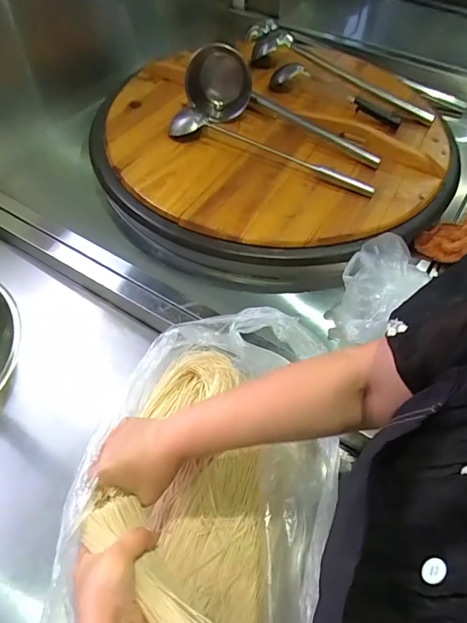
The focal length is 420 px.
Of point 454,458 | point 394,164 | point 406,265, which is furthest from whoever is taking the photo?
point 394,164

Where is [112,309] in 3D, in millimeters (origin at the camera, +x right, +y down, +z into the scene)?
(-219, -4, 768)

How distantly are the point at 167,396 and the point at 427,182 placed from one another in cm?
69.5

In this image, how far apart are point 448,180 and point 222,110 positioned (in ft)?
1.725

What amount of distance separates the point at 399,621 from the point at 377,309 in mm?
496

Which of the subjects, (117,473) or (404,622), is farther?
(117,473)

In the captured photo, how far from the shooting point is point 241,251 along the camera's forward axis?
2.503 ft

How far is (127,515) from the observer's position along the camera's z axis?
1.344 feet

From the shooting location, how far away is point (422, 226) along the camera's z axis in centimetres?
83.6

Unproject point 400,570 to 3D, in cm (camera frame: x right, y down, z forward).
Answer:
(8.8, 13.6, 21.3)

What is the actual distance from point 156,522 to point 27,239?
0.560 m

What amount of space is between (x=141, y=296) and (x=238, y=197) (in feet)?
0.889

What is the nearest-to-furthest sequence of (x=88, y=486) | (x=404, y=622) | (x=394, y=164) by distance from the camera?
1. (x=404, y=622)
2. (x=88, y=486)
3. (x=394, y=164)

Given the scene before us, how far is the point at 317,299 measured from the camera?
789mm

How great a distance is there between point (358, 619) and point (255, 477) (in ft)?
1.069

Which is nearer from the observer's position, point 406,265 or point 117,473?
point 117,473

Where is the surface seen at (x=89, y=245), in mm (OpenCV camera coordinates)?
(-259, -117, 765)

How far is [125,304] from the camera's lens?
735mm

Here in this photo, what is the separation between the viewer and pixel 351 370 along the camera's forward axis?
0.367m

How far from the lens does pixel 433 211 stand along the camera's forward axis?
837mm

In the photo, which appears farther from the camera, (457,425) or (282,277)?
(282,277)

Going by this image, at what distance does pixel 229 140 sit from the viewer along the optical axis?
897 mm

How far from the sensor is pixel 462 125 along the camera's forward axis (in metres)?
1.225
